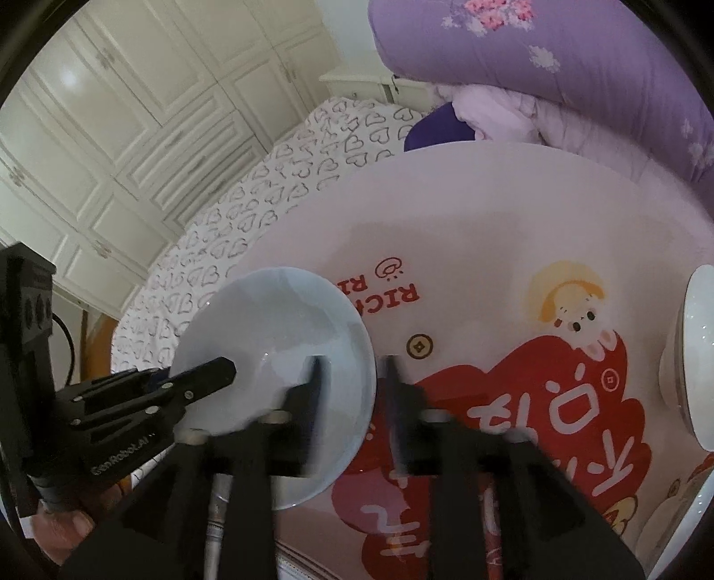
The straight-line distance between the pale blue bowl at pixel (277, 348) and the round pink table at pixel (491, 214) is 18.8 cm.
The nearer to the camera, of the pale blue bowl at pixel (277, 348) and pixel (272, 430), is pixel (272, 430).
The distance from the camera to pixel (205, 111) exceeds that to pixel (268, 351) by 88.9 cm.
From the lens, pixel (566, 224) is about 16.1 cm away.
Of pixel (329, 321) and pixel (216, 137), nearest the camera position is pixel (329, 321).
The camera is separated from the round pink table at pixel (491, 214) by 18.7 cm.
